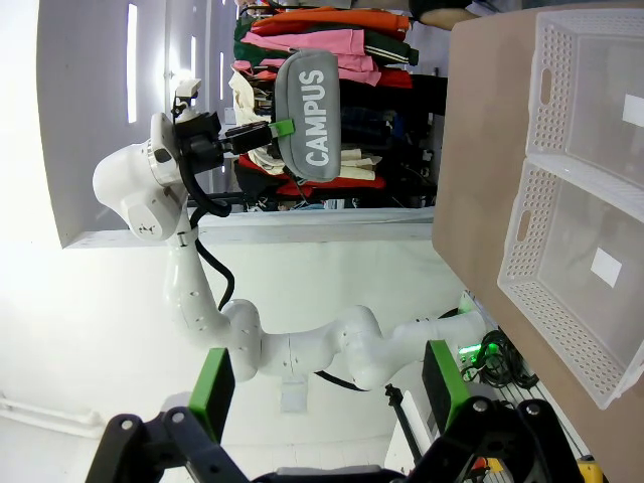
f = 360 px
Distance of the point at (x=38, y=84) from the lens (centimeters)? It's about 128.2 centimeters away.
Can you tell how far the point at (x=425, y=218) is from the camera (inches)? It's roughly 87.3 inches from the lens.
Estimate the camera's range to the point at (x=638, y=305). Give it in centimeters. That's 32.3 centimeters.
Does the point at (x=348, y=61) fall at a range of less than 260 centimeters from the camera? Yes
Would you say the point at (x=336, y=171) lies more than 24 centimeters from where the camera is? Yes
